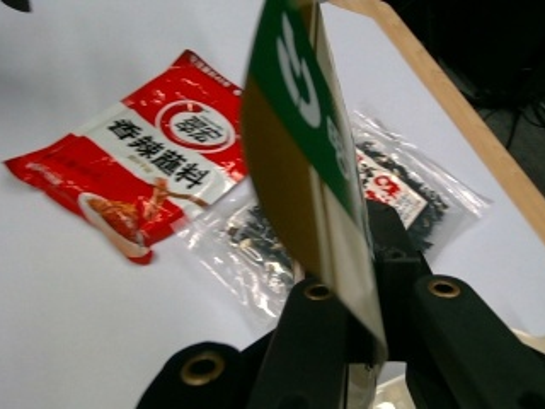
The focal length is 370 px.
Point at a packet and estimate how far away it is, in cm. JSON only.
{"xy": [147, 164], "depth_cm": 34.5}
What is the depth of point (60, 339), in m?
0.263
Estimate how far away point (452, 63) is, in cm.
168.7
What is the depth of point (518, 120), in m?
1.658
